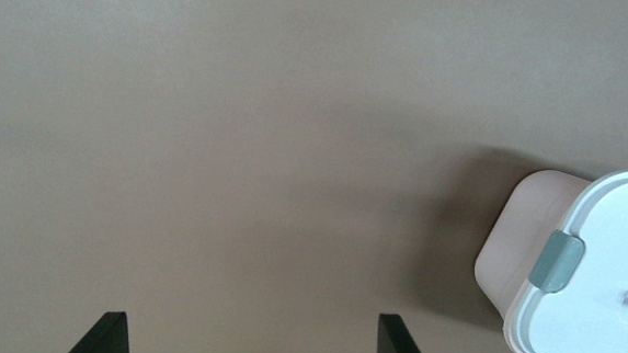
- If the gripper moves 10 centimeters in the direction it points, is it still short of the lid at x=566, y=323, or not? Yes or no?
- yes
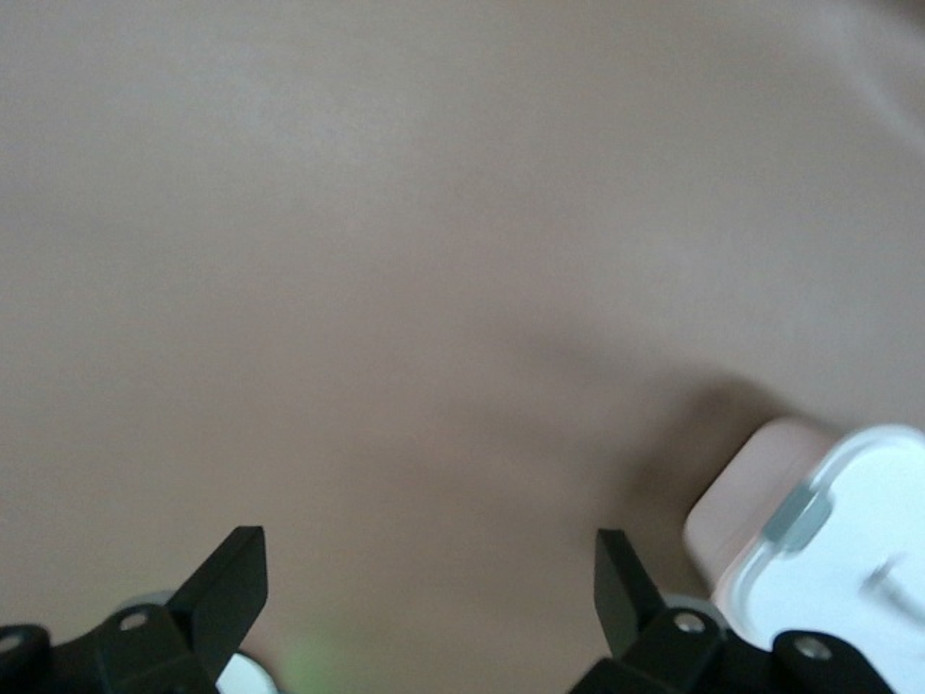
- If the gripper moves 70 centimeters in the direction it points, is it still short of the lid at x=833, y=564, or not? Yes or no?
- no
